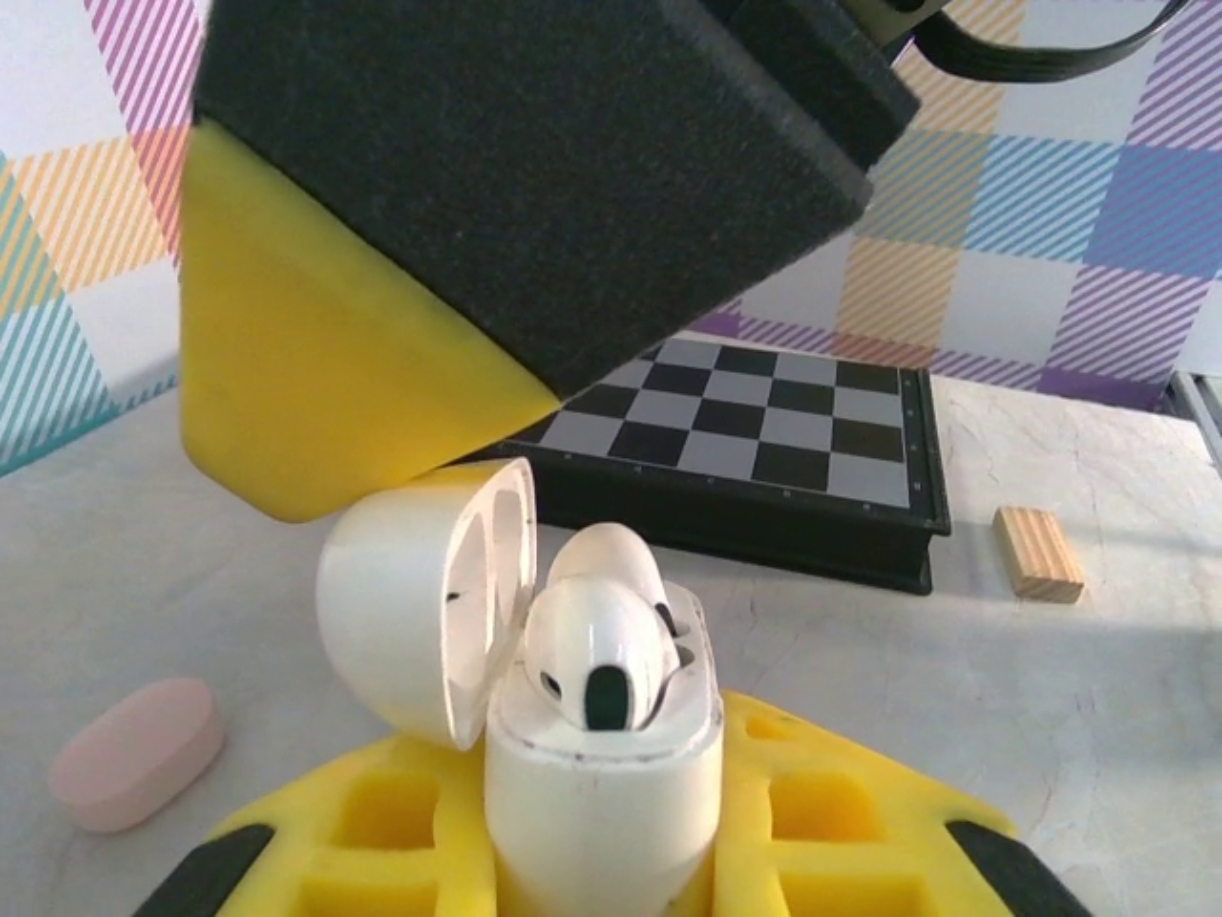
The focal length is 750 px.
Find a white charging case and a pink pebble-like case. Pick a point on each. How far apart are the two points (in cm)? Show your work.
White charging case: at (602, 784), depth ≈ 5.4 cm
Pink pebble-like case: at (134, 751), depth ≈ 27.9 cm
Difference in the image plane ≈ 19.5 cm
Depth difference = 27.9 - 5.4 = 22.5 cm
Distance = √(difference in the image plane² + depth difference²) = √(19.5² + 22.5²) = 29.8 cm
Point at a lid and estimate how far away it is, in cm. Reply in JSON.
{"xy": [411, 602], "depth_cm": 5.9}
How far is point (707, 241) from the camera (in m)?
0.061
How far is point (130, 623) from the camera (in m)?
0.365
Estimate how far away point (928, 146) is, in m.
0.582
